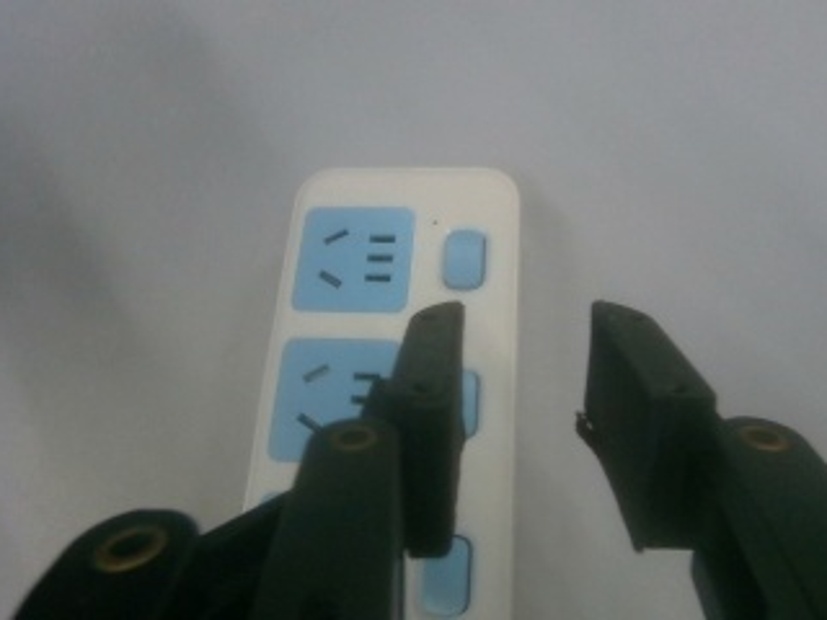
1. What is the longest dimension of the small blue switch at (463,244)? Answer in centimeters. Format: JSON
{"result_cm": 1.7}
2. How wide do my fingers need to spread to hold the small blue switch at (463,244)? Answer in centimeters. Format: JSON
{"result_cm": 1.2}
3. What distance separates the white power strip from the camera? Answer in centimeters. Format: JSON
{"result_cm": 16.7}
